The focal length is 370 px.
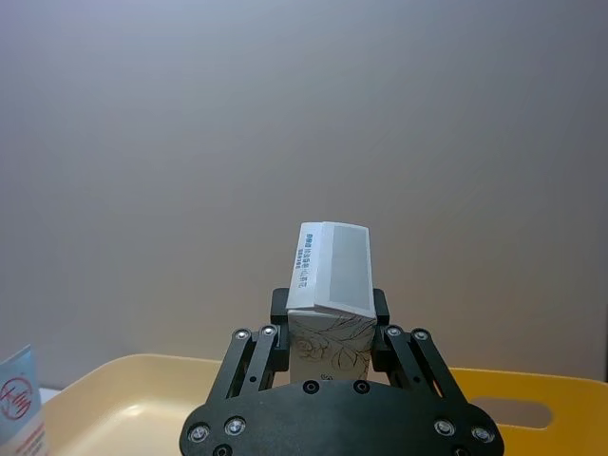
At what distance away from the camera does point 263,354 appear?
140 mm

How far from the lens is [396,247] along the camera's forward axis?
0.425 m

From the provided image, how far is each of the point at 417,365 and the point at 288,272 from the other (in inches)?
13.35

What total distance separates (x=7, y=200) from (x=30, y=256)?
95mm

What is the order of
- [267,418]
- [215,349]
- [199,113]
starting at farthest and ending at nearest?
1. [215,349]
2. [199,113]
3. [267,418]

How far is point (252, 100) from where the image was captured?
444 millimetres

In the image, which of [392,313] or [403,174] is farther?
[392,313]

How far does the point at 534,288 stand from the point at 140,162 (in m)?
0.503

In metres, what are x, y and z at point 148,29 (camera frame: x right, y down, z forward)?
(-0.197, -0.249, 0.464)

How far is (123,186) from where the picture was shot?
1.704 ft

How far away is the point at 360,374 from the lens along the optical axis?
159mm

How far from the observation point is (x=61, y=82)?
51.5 cm

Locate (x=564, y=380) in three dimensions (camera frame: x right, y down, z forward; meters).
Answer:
(0.259, 0.152, 0.369)

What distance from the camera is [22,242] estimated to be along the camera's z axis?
23.53 inches

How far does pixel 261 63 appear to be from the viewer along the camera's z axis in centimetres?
43.2

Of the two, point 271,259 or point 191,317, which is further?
point 191,317

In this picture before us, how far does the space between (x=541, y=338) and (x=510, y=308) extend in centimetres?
4.6

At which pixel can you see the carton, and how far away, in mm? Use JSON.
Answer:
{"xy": [331, 283], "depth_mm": 154}
